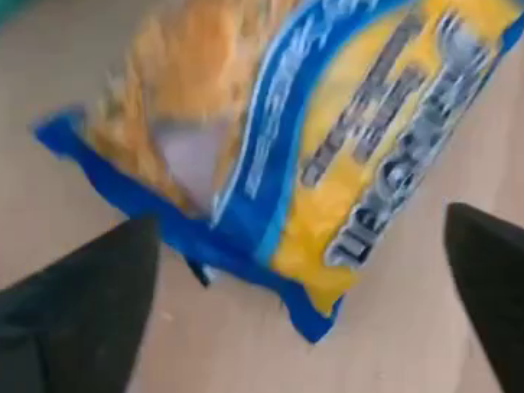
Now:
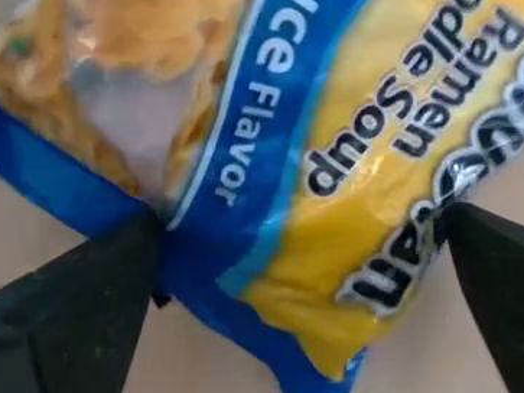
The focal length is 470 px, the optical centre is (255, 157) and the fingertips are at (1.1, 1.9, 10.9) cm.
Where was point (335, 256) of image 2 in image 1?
[321, 229]
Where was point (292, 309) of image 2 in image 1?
[298, 267]
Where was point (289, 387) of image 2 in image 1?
[297, 321]
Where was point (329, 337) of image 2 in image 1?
[322, 286]
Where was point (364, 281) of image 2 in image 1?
[341, 245]
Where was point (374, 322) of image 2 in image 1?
[351, 274]
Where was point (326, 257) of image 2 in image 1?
[316, 231]
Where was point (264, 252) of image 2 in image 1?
[277, 229]
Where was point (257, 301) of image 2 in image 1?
[276, 262]
